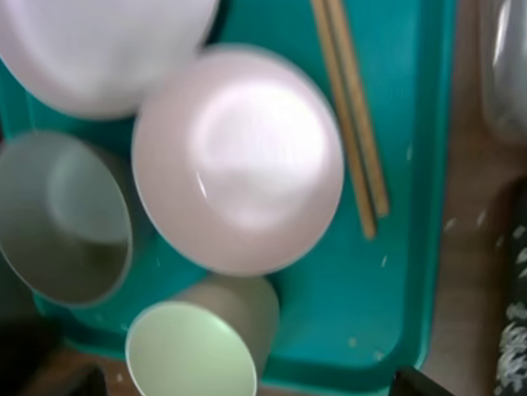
**Question:** Should the robot shift its gripper right or left to make more space between the gripper and the teal tray located at x=354, y=290? Answer in JSON.
**Answer:** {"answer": "left"}

**Question:** I need the image direction: is the white bowl located at x=239, y=164 up or down from the teal tray located at x=354, y=290 in this shot? Answer in JSON.
**Answer:** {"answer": "up"}

**Question:** which way does the white bowl located at x=239, y=164 need to move to get to the teal tray located at x=354, y=290? left or right? Answer in JSON.
**Answer:** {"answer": "right"}

**Question:** In the direction the gripper is pointing, would moving 13 cm take the fingertips beyond the white bowl located at x=239, y=164? Answer in JSON.
**Answer:** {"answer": false}

